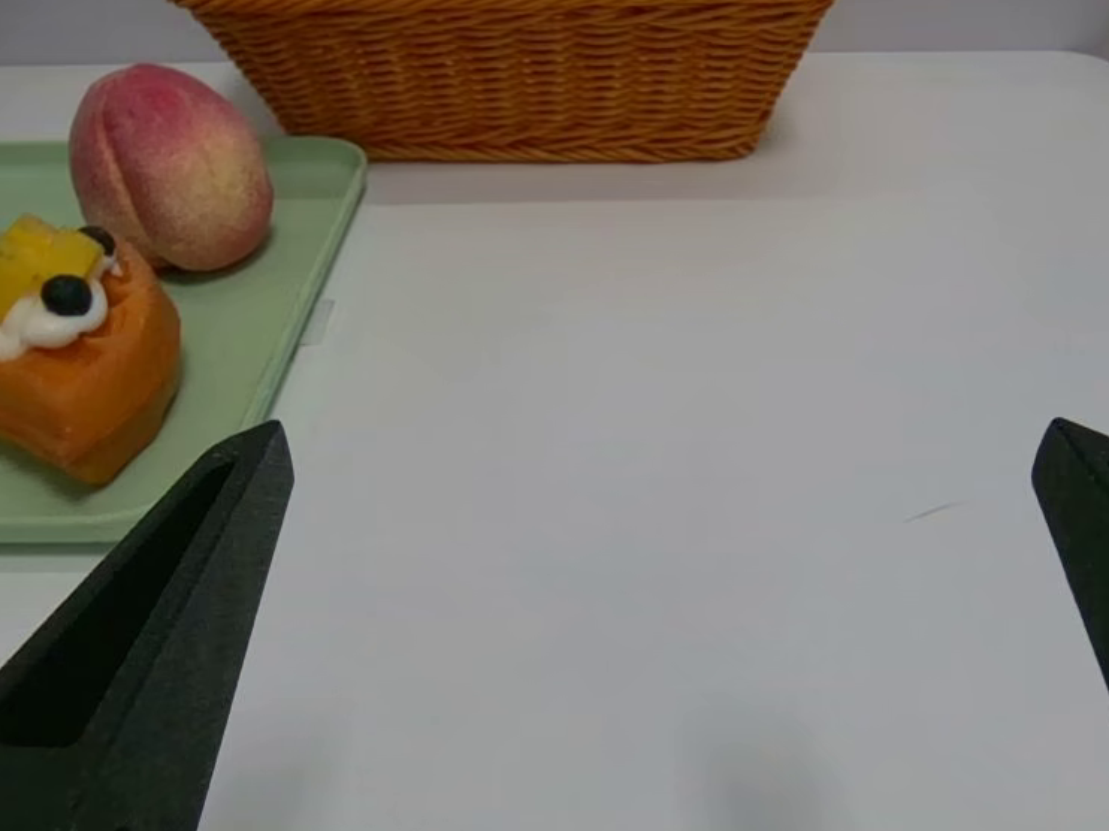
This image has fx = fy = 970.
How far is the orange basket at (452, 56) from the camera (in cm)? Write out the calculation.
Physical size ≈ 24.7 cm
Edge pixels: (227, 55), (800, 55)
Size in the image = 800 - 227 = 573 px
Depth = focal length * physical size / size in the image = 970 * 24.7 / 573 = 41.8 cm
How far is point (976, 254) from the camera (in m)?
0.39
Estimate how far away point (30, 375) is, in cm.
26.6
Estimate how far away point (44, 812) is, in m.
0.07
